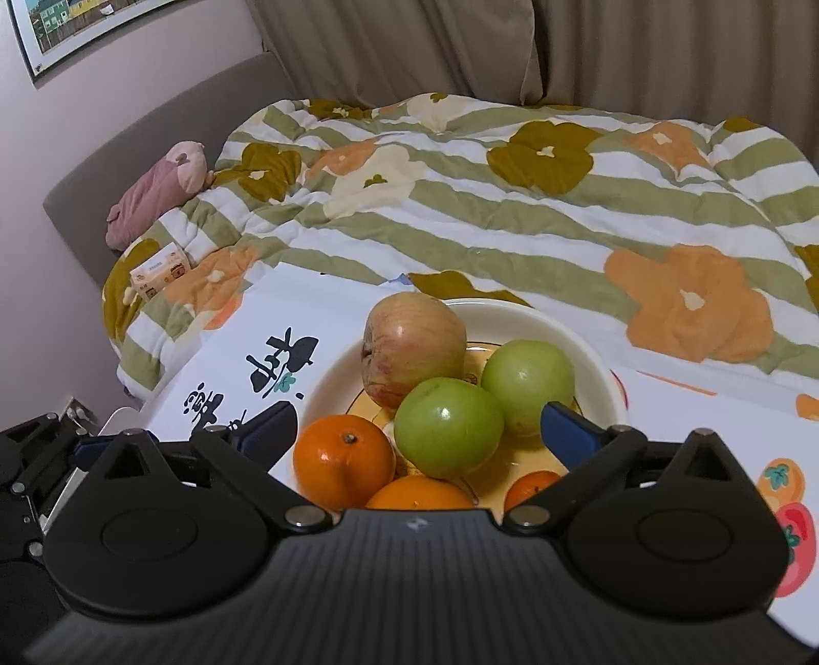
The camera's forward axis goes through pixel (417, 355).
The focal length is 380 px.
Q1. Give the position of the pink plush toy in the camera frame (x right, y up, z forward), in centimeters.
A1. (-73.7, 35.2, 87.7)

